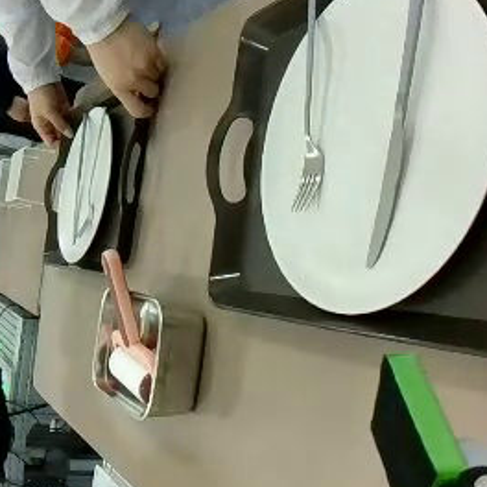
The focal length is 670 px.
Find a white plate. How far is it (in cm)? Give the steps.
Position in the image: (89, 148)
Opposite edges: (71, 263), (97, 108)
Size in pixels = √((97 − 71)² + (263 − 108)²) = 157 px
True size ≈ 25.6 cm
Distance = focal length × true size / size in pixels = 670 × 25.6 / 157 = 109.2 cm
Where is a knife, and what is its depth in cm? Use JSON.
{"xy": [393, 170], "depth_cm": 44.8}
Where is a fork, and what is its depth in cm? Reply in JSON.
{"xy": [316, 161], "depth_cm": 53.5}
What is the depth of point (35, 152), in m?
2.20
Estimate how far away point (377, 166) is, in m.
0.47
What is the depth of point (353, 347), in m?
0.48
